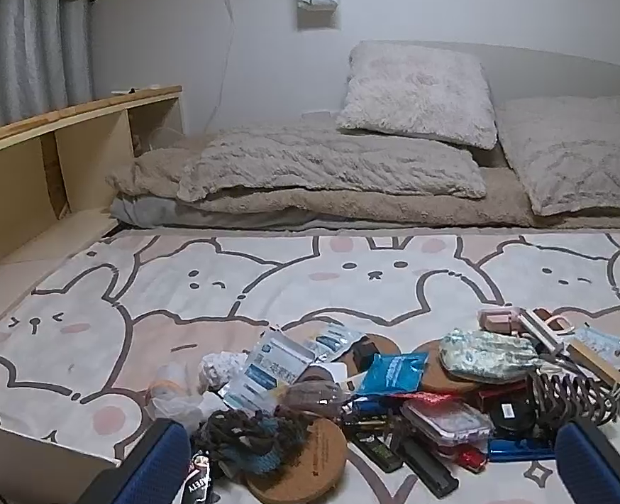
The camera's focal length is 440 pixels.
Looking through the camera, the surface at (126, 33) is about 1.238 m away.
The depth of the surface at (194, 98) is 1.313 m.
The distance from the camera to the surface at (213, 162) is 0.933 m.
